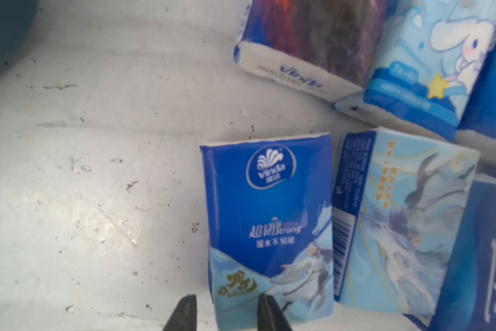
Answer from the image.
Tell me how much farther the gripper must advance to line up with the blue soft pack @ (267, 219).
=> I'd say 0.010 m.
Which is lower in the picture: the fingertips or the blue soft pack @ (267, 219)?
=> In the picture, the fingertips appear lower than the blue soft pack @ (267, 219).
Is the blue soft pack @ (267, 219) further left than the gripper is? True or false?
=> False
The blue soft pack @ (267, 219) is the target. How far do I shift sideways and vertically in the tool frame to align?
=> Shift 0.014 m to the right and 0.035 m up.
